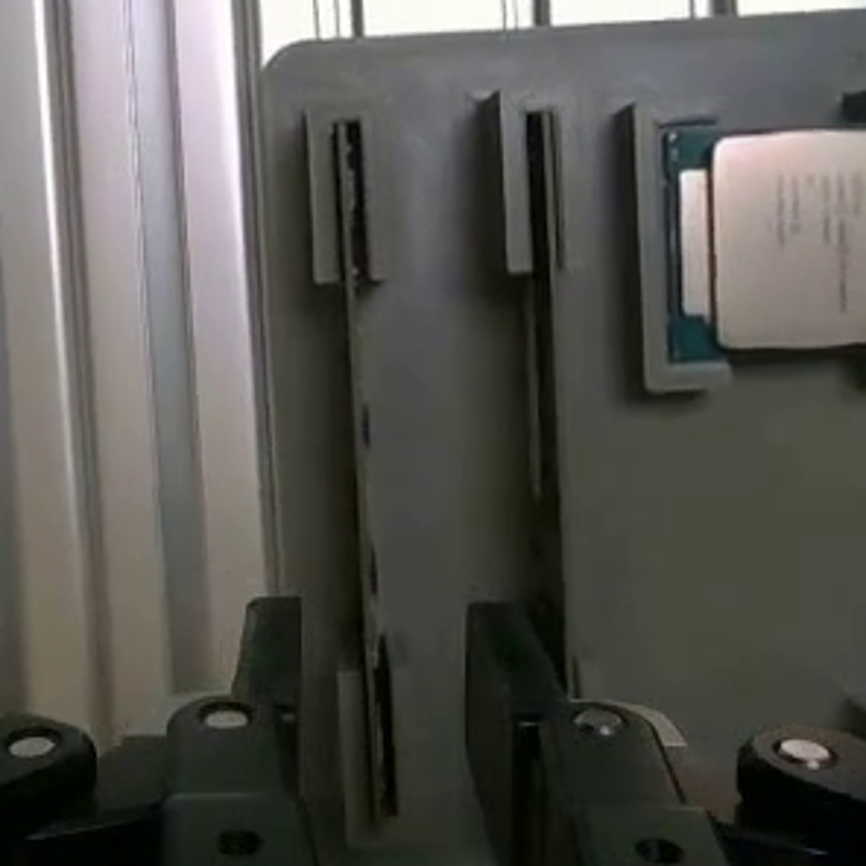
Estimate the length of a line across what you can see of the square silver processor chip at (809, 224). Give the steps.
Actual size ≈ 4.2 cm
Opposite edges: (807, 133), (812, 346)
Size in pixels = √((812 - 807)² + (346 - 133)²) = 213 px
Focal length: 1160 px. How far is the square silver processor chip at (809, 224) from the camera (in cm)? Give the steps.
Depth = focal length · actual size / size in pixels = 1160 · 4.2 / 213 = 22.9 cm
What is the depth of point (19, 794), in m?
0.096
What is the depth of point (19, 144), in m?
0.248
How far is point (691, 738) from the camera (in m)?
0.242
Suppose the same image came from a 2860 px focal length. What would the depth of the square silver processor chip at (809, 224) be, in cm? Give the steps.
Depth = focal length · actual size / size in pixels = 2860 · 4.2 / 213 = 56.4 cm
